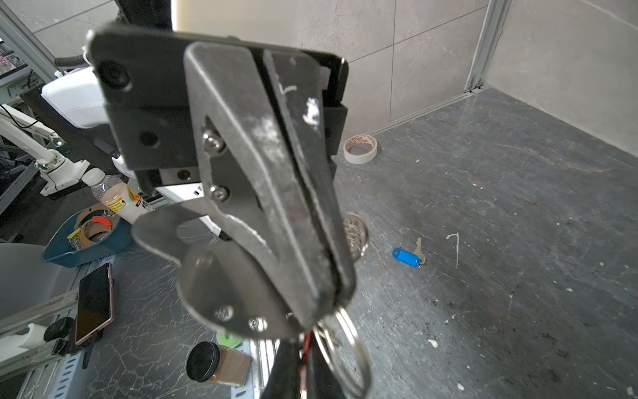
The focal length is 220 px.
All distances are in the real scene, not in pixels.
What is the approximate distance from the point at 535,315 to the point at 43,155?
152.3cm

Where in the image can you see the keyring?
[340,318]

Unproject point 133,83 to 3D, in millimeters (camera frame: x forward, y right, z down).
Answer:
(71, -54, -35)

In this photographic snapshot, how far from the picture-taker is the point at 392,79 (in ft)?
2.166

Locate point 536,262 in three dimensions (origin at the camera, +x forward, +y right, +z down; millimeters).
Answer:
(368, 383, 97)

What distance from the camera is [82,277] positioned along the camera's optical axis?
2.024 feet

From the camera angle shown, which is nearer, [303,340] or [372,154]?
[303,340]

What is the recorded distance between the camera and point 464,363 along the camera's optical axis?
0.317 m

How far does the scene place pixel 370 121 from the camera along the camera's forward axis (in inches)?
28.87

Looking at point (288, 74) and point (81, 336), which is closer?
point (288, 74)

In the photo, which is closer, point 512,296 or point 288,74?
point 288,74

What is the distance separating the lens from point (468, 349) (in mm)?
325

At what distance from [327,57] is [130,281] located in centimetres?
67.6

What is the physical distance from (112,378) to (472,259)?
69.6 centimetres

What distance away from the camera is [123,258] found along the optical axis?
0.607 metres

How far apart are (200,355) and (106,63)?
1.145 ft

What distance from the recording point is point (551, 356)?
300 millimetres

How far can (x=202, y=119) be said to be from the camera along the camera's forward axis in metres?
0.072
